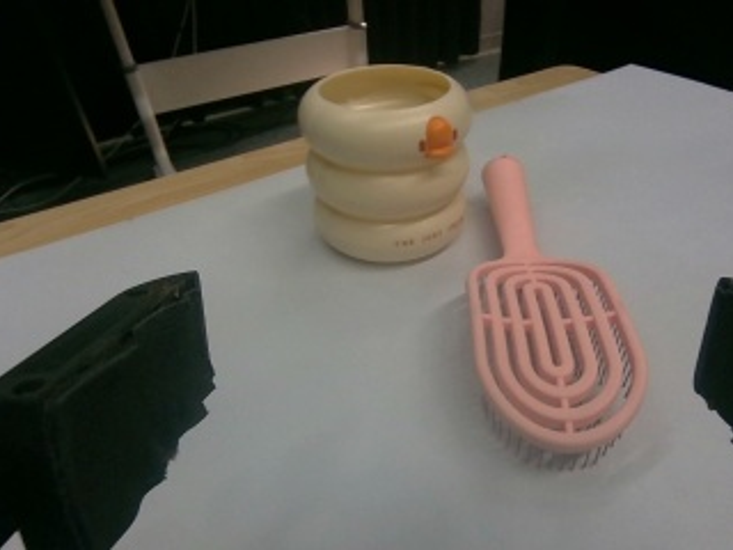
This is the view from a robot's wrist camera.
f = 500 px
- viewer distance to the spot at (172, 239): 36.0 cm
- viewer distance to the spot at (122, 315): 7.6 cm
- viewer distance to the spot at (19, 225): 42.6 cm
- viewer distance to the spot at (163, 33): 167.7 cm
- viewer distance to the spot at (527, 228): 30.0 cm
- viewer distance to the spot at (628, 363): 20.5 cm
